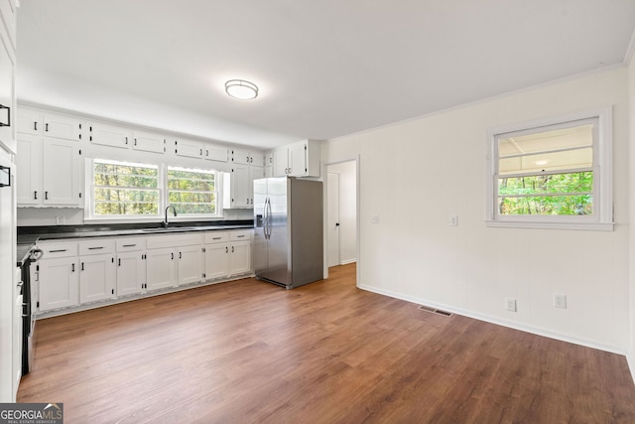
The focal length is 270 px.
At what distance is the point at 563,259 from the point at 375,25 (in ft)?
8.75

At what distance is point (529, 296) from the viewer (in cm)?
275

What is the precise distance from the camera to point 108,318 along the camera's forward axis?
10.3 ft

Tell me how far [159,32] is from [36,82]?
71.4 inches

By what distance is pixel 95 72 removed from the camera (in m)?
2.42

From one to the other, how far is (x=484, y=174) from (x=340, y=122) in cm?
189

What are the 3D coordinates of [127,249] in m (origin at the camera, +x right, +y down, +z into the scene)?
(-2.53, 0.50, 3.64)

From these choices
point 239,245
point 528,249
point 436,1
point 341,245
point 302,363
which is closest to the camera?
point 436,1

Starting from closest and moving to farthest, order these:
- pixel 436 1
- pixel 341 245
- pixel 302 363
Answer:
1. pixel 436 1
2. pixel 302 363
3. pixel 341 245

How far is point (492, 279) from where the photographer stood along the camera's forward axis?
117 inches

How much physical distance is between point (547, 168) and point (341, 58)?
231cm

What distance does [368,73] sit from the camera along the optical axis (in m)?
2.43

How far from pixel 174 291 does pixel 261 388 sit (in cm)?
281

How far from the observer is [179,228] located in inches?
171

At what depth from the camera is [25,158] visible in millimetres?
3205

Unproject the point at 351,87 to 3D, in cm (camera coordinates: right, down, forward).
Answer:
(34, -123, 271)

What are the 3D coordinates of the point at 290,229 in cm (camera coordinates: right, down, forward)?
(-43, 28, 430)

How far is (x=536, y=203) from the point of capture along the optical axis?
2.78 meters

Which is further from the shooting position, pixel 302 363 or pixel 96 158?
pixel 96 158

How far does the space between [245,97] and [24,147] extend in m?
2.80

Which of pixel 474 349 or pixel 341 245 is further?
pixel 341 245

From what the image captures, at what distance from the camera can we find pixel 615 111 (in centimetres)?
233

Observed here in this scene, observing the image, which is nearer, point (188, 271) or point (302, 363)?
point (302, 363)
